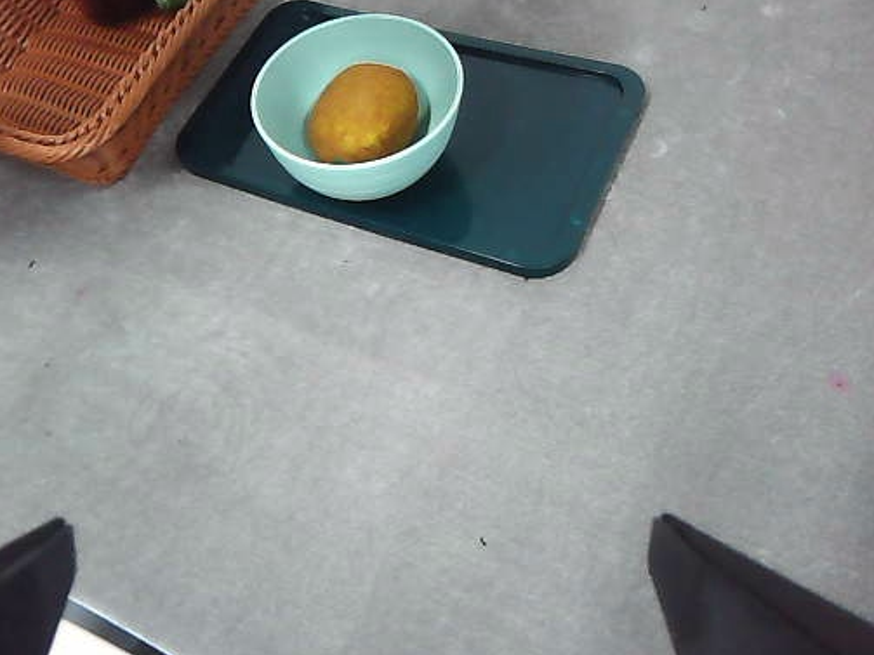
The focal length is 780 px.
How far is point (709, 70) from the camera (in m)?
0.486
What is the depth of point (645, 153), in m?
0.462
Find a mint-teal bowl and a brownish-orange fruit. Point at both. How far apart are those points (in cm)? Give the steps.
Mint-teal bowl: pixel (365, 179), depth: about 42.2 cm
Brownish-orange fruit: pixel (364, 110), depth: about 44.4 cm
Difference in the image plane: about 4.4 cm
Depth difference = 44.4 - 42.2 = 2.2 cm
Straight-line distance = sqrt(difference in the image plane^2 + depth difference^2) = sqrt(4.4^2 + 2.2^2) = 4.9 cm
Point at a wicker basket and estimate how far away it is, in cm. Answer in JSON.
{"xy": [19, 61], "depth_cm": 56.7}
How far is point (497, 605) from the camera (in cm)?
35.1
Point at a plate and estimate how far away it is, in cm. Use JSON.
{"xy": [539, 148], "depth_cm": 47.1}
